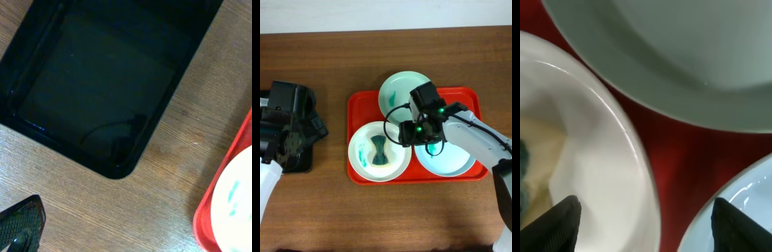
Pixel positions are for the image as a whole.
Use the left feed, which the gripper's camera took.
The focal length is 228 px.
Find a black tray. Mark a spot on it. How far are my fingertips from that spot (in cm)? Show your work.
Where the fingertips would meet: pixel (154, 207), depth ≈ 9.5 cm
Black tray: pixel (94, 83), depth ≈ 29.4 cm
Ahead = object depth − fingertip depth = 29.4 − 9.5 = 19.9 cm
Right of the fingertips ≈ -8.0 cm
Down from the fingertips ≈ -8.9 cm
Distance = √(ahead² + right² + down²) = √(19.9² + (-8.0)² + (-8.9)²) = 23.2 cm
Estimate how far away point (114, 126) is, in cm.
29.7
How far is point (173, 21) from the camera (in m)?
0.300
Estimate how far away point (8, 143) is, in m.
0.288
